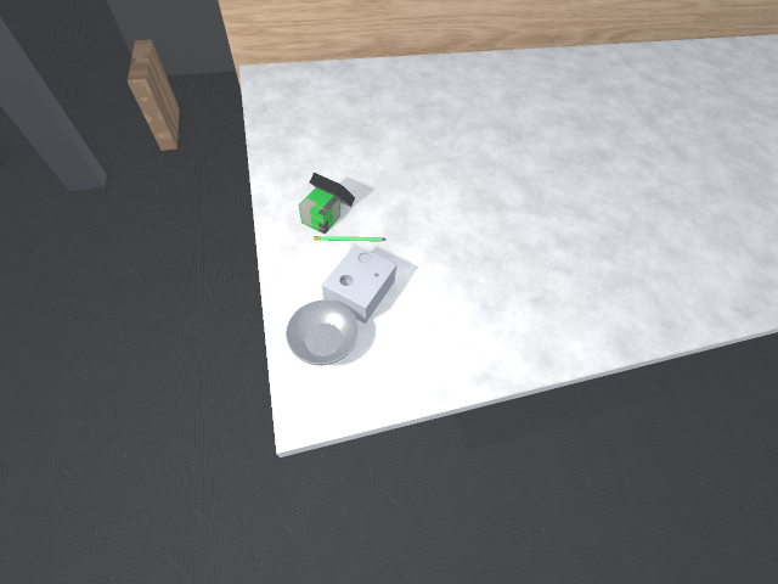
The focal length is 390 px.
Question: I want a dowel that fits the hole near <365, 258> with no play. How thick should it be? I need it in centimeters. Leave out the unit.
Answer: 2

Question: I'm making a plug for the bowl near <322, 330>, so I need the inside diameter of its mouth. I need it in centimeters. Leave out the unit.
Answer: 10

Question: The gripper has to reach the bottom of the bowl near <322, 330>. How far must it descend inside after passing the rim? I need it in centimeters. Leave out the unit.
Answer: 3

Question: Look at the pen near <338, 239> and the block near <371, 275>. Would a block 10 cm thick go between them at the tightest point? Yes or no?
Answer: No

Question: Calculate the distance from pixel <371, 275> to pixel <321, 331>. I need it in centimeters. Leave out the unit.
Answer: 12

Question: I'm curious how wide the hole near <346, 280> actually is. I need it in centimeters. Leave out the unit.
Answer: 2

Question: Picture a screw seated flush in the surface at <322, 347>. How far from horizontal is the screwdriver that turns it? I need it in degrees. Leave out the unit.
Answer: 90

